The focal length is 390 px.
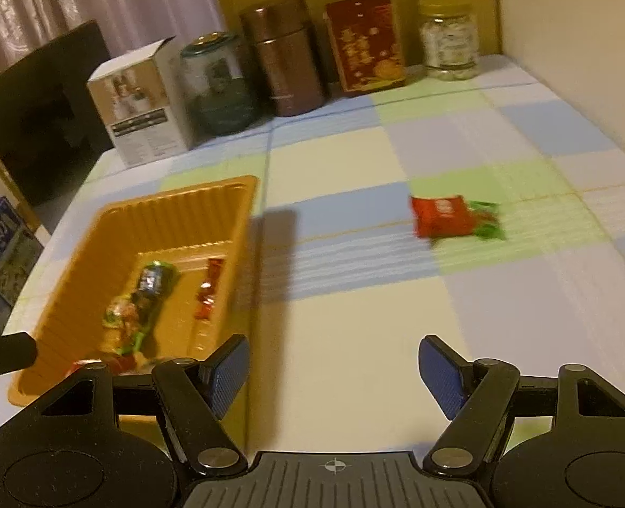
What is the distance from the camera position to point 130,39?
1299 millimetres

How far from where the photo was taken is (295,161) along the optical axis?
1.736ft

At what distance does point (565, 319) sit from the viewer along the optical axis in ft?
0.866

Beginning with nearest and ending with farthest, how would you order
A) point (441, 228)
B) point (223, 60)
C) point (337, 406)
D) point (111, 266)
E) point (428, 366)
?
point (428, 366)
point (337, 406)
point (441, 228)
point (111, 266)
point (223, 60)

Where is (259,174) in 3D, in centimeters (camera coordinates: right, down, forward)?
(-7.2, -10.7, 52.9)

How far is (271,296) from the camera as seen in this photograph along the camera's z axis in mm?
365

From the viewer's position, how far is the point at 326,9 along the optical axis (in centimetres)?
52.0

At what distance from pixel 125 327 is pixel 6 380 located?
0.212 meters

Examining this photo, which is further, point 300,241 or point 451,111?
point 451,111

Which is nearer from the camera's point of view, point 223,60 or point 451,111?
point 451,111

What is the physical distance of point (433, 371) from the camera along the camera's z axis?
116 mm

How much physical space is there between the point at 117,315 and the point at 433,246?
1.066 ft

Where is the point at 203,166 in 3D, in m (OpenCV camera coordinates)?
(-0.168, -0.133, 0.587)

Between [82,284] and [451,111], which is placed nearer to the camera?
[82,284]

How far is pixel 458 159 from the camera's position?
444 millimetres

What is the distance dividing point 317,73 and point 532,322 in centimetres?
51.1

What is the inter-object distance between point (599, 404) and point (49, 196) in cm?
115.2

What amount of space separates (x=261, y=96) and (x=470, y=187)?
41.1 cm

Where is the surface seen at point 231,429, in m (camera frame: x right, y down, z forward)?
(-0.063, 0.133, 0.279)

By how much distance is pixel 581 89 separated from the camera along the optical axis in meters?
0.439

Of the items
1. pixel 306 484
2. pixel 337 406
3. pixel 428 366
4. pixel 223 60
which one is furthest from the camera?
pixel 223 60

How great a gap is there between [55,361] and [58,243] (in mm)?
302

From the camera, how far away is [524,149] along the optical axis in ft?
1.403
